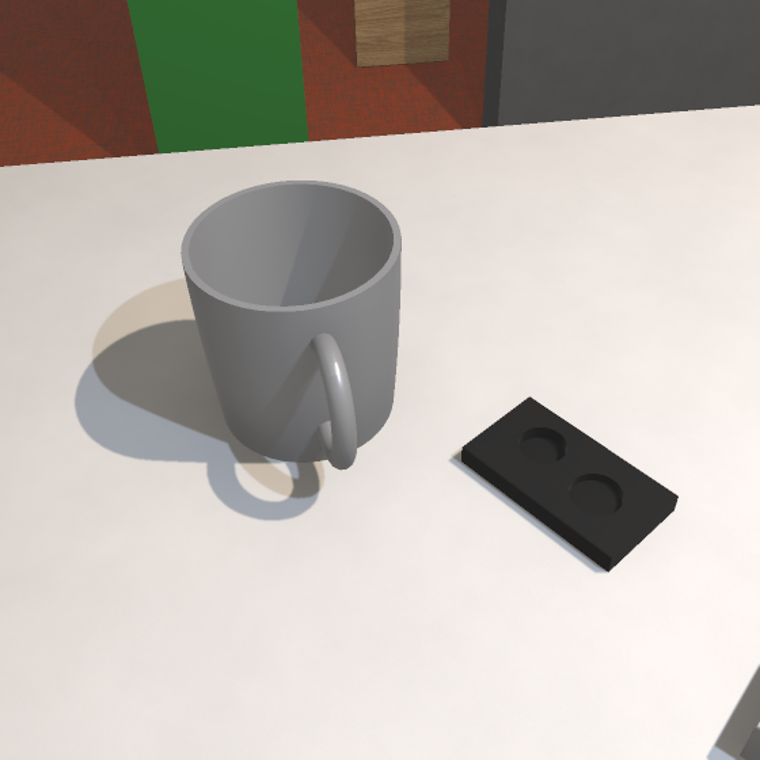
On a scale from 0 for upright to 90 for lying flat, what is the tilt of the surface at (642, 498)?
~90 degrees
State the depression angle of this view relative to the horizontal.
~44 degrees
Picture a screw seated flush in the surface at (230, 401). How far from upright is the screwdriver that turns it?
~85 degrees
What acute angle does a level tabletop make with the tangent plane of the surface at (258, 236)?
~88 degrees
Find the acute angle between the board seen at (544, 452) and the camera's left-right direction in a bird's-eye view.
~47 degrees
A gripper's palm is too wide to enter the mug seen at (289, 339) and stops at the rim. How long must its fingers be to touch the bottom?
~9.0 cm
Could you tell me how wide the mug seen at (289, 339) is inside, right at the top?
~8.5 cm
